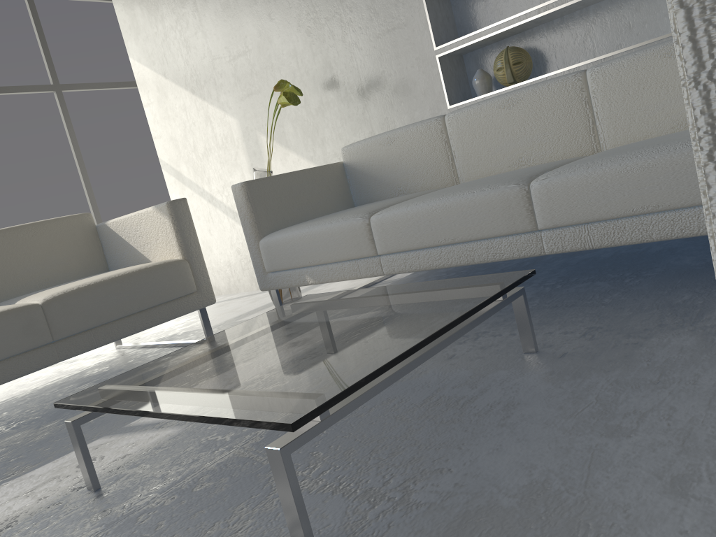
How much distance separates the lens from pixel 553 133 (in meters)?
2.19

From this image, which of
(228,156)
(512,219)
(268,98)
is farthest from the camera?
(228,156)

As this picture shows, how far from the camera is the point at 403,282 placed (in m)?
2.77

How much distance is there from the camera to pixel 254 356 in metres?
1.23

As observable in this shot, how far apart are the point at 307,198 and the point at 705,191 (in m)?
2.33

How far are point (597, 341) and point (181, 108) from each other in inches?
124

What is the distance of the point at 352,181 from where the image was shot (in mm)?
2822

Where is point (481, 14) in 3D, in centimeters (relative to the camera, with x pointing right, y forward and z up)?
(54, 271, 111)

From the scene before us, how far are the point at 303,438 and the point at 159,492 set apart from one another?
475mm

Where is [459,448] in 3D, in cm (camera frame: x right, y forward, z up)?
(17, 103, -30)

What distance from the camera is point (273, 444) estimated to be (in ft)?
2.77

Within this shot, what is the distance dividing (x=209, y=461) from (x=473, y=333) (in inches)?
30.7

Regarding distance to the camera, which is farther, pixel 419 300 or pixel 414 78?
pixel 414 78

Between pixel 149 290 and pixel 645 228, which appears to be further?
pixel 149 290

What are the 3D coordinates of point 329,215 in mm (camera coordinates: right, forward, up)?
(-108, 2356, 201)

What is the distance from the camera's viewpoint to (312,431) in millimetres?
869

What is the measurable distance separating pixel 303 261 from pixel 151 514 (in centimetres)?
128

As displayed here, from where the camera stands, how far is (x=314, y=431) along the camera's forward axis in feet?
2.87

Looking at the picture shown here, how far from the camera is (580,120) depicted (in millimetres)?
2122

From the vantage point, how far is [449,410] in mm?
1206

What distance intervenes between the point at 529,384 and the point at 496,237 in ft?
2.10

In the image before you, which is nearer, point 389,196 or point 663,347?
point 663,347

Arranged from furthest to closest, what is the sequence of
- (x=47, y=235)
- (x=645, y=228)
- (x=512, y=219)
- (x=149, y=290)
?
1. (x=47, y=235)
2. (x=149, y=290)
3. (x=512, y=219)
4. (x=645, y=228)
